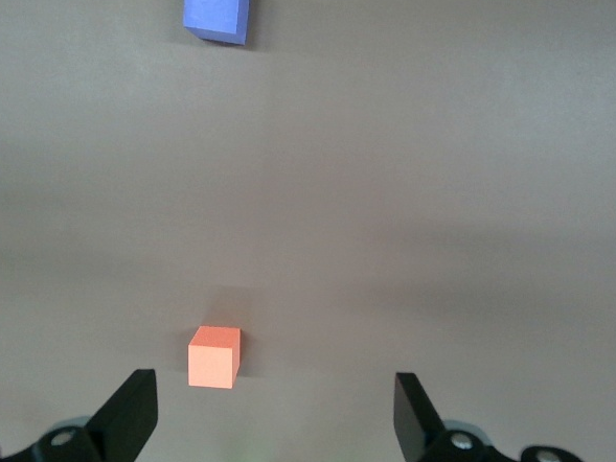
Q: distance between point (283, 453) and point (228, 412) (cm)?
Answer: around 11.6 centimeters
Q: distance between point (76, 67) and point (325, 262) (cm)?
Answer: around 41.2 centimeters
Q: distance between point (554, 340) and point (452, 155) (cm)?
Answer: around 32.3 centimeters
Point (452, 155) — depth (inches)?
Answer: around 21.0 inches
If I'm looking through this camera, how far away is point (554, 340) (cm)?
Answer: around 59.7 centimeters
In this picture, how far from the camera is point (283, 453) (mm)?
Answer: around 654 millimeters
